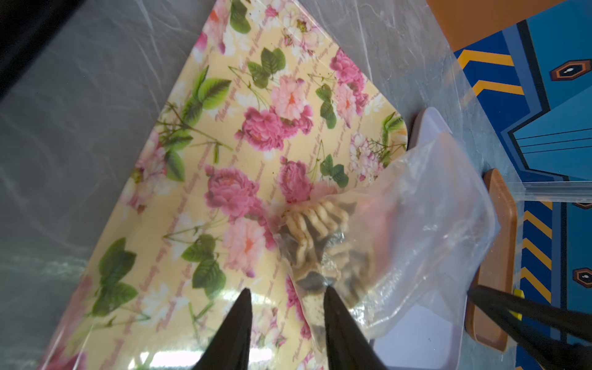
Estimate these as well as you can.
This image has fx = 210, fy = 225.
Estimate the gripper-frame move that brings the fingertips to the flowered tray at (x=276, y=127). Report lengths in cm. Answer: 1.0 cm left, 5.2 cm up and 9.3 cm forward
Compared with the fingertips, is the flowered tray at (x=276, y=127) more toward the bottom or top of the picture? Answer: top
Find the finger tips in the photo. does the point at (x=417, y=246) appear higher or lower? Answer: higher
